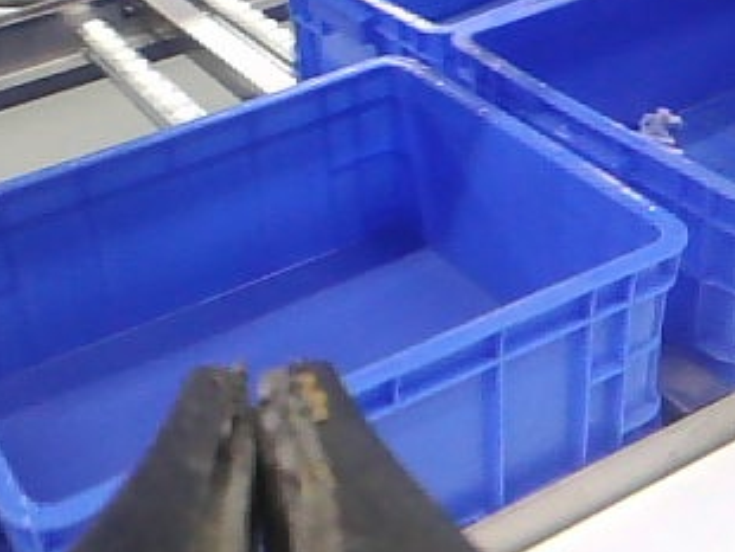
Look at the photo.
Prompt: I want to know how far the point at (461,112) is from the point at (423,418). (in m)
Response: ~0.28 meters

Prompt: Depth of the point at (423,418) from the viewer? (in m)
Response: ~0.66 meters

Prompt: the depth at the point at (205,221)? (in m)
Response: ~0.88 meters

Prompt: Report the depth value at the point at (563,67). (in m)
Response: ~1.01 meters

